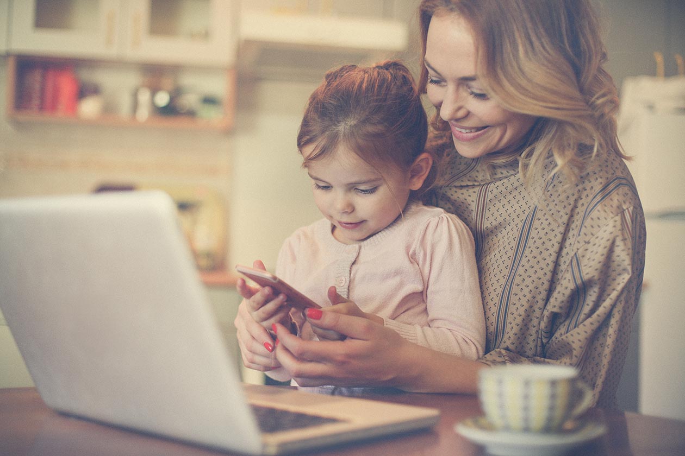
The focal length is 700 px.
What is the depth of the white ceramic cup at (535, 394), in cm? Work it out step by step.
Edge pixels: (478, 395), (592, 395)
Real size: about 9.6 cm
Size in the image = 592 - 478 = 114 px
Distance from the camera = focal length * real size / size in the image = 700 * 9.6 / 114 = 58.9 cm
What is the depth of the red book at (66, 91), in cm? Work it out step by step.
Edge pixels: (67, 67), (66, 115)
Real size: about 22.8 cm
Size in the image = sqrt((67 - 66)^2 + (115 - 67)^2) = 48 px
Distance from the camera = focal length * real size / size in the image = 700 * 22.8 / 48 = 332.5 cm
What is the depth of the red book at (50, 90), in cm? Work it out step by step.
Edge pixels: (50, 67), (48, 113)
Real size: about 21.8 cm
Size in the image = sqrt((50 - 48)^2 + (113 - 67)^2) = 46 px
Distance from the camera = focal length * real size / size in the image = 700 * 21.8 / 46 = 331.7 cm
